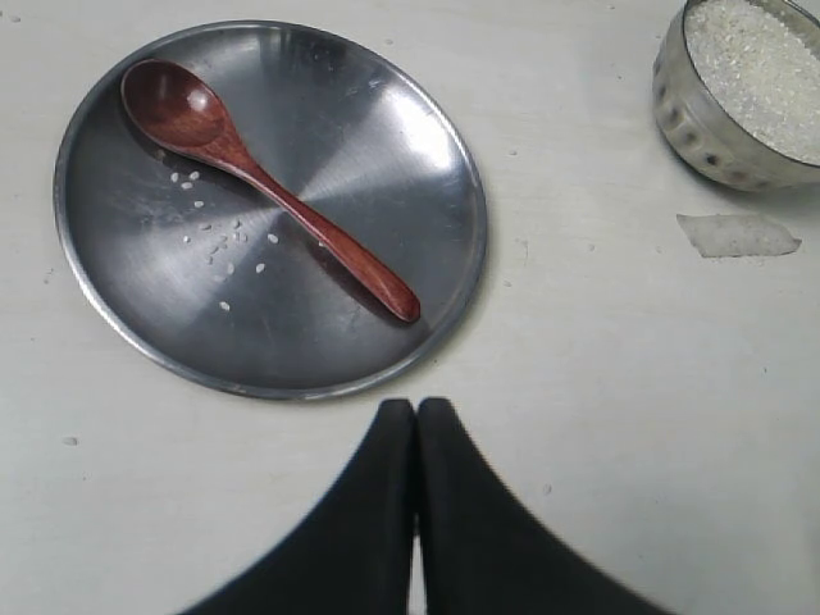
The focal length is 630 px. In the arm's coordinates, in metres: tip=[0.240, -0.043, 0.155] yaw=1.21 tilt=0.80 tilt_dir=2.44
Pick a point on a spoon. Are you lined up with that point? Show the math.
Spoon: pixel (181, 114)
Where the gripper would land if lowered straight down: (285, 495)
Error right in the image ≈ -0.061 m
Error up in the image ≈ 0.171 m
Image right, in the arm's axes = (cos(yaw), sin(yaw)) = (cos(1.21), sin(1.21)) = (0.353, 0.936)
Image up, in the arm's axes = (-sin(yaw), cos(yaw)) = (-0.936, 0.353)
Move = error right · image right + error up · image up = -0.061 · (0.353, 0.936) + 0.171 · (-0.936, 0.353) = (-0.182, 0.003) m
New position = tip + move = (0.240, -0.043) + (-0.182, 0.003) = (0.058, -0.040) m
Length of the move = √((-0.182)² + 0.003²) = 0.182 m
Lined up (within 0.02 m)? 0.182 ≥ 0.02, so no
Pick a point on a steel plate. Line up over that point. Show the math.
Steel plate: pixel (331, 118)
Where the gripper would land if lowered straight down: (285, 495)
Error right in the image ≈ 0.010 m
Error up in the image ≈ 0.189 m
Image right, in the arm's axes = (cos(yaw), sin(yaw)) = (cos(1.21), sin(1.21)) = (0.353, 0.936)
Image up, in the arm's axes = (-sin(yaw), cos(yaw)) = (-0.936, 0.353)
Move = error right · image right + error up · image up = 0.010 · (0.353, 0.936) + 0.189 · (-0.936, 0.353) = (-0.173, 0.076) m
New position = tip + move = (0.240, -0.043) + (-0.173, 0.076) = (0.067, 0.033) m
Length of the move = √((-0.173)² + 0.076²) = 0.189 m
Lined up before the move (within 0.02 m)? 0.189 ≥ 0.02, so no
